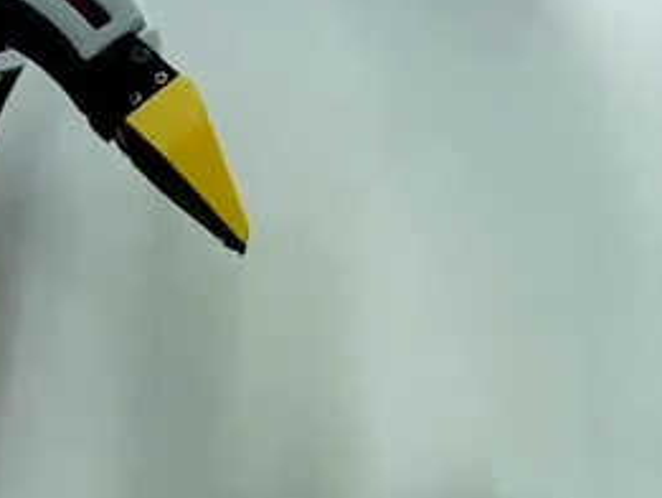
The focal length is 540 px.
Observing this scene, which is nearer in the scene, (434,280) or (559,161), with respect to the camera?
(434,280)

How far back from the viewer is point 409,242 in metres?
0.255

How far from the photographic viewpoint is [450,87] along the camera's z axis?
315 mm

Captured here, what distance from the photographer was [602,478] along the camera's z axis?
0.642ft

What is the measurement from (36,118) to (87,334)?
172 millimetres

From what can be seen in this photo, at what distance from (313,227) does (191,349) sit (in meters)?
0.082

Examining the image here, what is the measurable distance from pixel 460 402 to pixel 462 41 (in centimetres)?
24.6

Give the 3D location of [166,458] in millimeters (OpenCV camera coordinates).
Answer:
(-68, 84, 200)

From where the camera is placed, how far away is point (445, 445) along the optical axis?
8.04 inches

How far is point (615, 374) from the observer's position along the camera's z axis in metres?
0.221

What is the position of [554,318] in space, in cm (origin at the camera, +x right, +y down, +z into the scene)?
(10.5, 2.9, 23.5)

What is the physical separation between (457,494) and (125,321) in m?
0.165

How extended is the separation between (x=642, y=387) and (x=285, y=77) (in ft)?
0.853

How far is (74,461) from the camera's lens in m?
0.199

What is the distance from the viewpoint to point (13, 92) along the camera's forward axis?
0.328 metres

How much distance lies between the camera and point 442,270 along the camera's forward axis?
247mm

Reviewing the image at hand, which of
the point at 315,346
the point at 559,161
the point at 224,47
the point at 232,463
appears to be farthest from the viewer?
the point at 224,47

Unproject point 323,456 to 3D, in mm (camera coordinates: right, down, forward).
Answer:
(-3, 82, 202)

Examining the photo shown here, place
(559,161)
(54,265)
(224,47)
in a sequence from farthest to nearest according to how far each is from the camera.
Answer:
(224,47)
(559,161)
(54,265)

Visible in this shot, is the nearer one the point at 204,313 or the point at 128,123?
the point at 128,123

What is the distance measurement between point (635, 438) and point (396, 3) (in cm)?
32.0

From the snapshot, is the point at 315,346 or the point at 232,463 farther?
the point at 315,346

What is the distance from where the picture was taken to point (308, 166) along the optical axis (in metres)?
0.279
